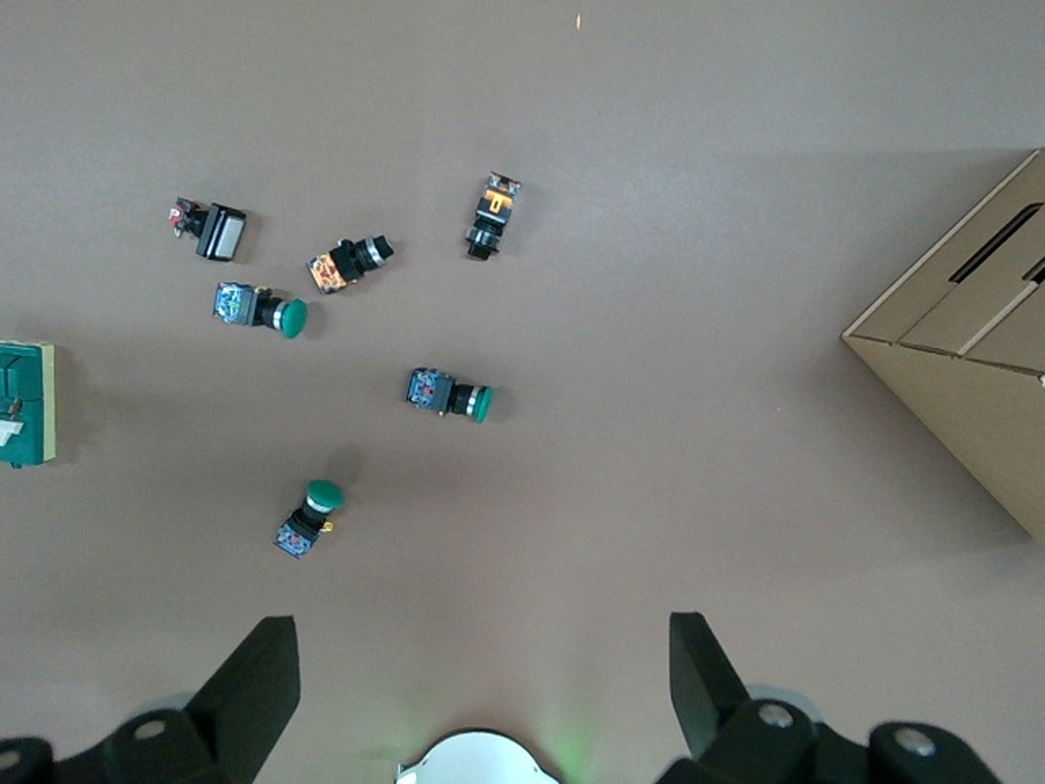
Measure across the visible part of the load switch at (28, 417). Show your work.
True size ≈ 12.0 cm
Edge pixels: (28, 343), (28, 464)
Apparent size = 464 − 343 = 121 px
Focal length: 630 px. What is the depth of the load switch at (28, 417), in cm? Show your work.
Distance = focal length × true size / apparent size = 630 × 12.0 / 121 = 62.5 cm
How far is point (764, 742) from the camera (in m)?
0.097
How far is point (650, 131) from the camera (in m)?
0.584
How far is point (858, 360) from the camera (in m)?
0.621
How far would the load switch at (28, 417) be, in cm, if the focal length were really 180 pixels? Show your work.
Distance = focal length × true size / apparent size = 180 × 12.0 / 121 = 17.9 cm
